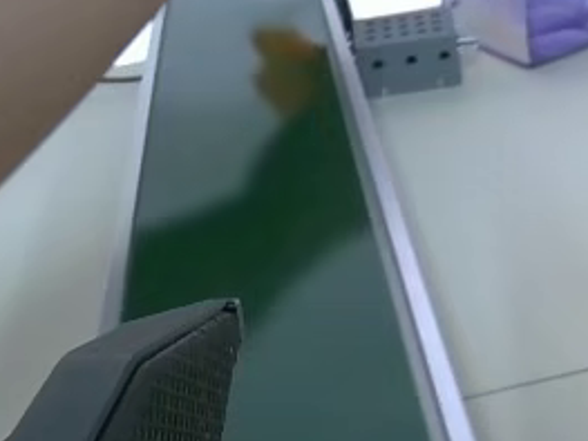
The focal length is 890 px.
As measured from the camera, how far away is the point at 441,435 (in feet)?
0.641

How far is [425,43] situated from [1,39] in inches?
10.82

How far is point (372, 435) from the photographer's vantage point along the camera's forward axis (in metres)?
0.199

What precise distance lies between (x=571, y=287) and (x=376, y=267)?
121 millimetres

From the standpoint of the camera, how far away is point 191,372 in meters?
0.090

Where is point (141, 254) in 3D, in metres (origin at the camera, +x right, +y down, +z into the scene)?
(-0.046, 0.011, 0.286)

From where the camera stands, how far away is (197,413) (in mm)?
92

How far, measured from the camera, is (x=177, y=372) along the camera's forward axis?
8.6 centimetres

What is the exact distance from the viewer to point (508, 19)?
510mm

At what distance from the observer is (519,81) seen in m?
0.503

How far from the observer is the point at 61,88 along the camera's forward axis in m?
0.311

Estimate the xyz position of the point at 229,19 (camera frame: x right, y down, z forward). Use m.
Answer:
(-0.032, -0.103, 0.471)

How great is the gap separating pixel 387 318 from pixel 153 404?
159 millimetres

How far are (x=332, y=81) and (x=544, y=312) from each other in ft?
0.433

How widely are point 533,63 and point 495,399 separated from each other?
270 mm

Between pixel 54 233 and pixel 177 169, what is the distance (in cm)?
15.6

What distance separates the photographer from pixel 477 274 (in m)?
0.361

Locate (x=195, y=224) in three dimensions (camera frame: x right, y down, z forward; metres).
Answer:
(-0.031, 0.002, 0.296)
